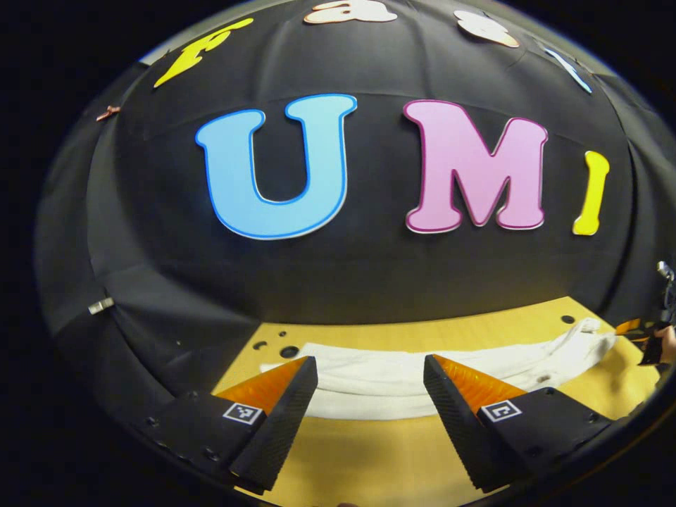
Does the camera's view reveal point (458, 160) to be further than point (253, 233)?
No

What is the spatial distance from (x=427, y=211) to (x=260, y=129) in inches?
15.18

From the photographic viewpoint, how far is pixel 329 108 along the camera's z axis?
34.6 centimetres

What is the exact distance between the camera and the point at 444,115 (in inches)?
12.52

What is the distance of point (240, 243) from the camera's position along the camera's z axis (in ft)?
1.586

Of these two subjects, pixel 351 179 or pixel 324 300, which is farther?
pixel 324 300

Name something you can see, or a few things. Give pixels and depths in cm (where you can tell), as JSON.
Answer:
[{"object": "white trousers", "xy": [412, 377], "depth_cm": 40.1}, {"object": "yellow table", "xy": [377, 457]}]

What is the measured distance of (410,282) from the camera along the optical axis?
503mm

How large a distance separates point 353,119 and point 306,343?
2.005 feet

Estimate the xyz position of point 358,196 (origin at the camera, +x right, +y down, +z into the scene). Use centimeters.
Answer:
(3.6, -12.2, 41.3)

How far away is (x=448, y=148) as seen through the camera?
34.6 centimetres

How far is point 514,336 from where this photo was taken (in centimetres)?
43.3

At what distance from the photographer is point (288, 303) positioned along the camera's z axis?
58.4 centimetres

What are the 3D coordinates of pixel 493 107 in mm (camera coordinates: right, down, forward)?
(304, -355, 286)

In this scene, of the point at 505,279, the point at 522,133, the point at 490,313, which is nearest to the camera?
the point at 522,133

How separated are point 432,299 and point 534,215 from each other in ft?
1.169

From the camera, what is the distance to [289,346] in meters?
0.570

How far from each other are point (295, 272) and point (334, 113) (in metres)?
0.396
